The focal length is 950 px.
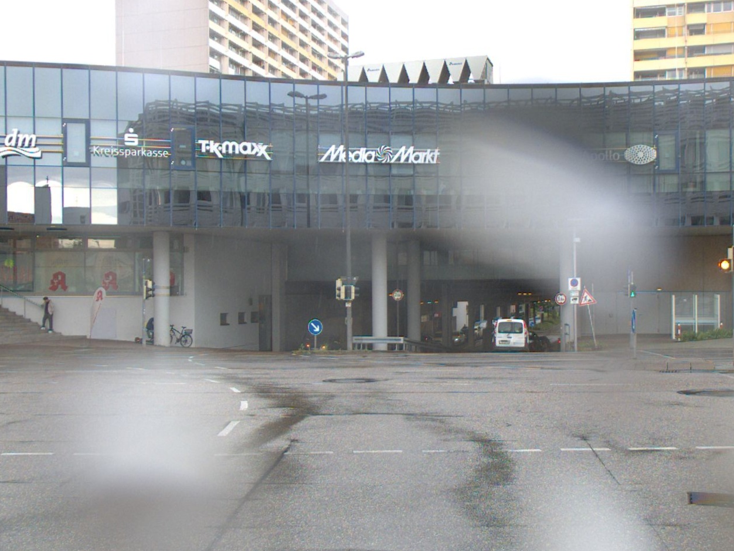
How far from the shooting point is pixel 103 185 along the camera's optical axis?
43.3 meters

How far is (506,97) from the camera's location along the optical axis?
157ft

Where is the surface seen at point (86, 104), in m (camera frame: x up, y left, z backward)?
(7.41, 12.78, -43.13)

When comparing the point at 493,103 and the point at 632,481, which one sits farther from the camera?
the point at 493,103

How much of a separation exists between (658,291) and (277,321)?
23.2 metres

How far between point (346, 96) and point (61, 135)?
13005 millimetres

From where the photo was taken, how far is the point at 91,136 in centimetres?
4312

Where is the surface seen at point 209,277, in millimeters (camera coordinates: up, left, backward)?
(-119, 8581, -51497)

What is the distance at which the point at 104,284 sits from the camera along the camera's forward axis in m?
48.2

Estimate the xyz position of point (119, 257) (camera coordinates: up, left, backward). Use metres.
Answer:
(0.89, 12.69, -48.42)

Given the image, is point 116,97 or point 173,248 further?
point 173,248

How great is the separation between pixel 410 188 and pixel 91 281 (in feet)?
55.0

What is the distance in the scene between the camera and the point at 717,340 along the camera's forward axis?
40.0 meters

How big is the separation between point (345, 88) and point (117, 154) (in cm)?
1160

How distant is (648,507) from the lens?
272 inches

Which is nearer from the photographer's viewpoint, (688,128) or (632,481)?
(632,481)

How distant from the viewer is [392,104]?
1869 inches

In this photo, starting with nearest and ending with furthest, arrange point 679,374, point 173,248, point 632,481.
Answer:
point 632,481 → point 679,374 → point 173,248

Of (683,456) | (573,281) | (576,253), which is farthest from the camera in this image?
(576,253)

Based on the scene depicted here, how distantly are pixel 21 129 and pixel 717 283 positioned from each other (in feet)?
123

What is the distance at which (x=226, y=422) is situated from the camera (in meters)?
12.3

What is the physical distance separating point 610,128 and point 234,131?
737 inches

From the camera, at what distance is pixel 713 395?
49.3ft
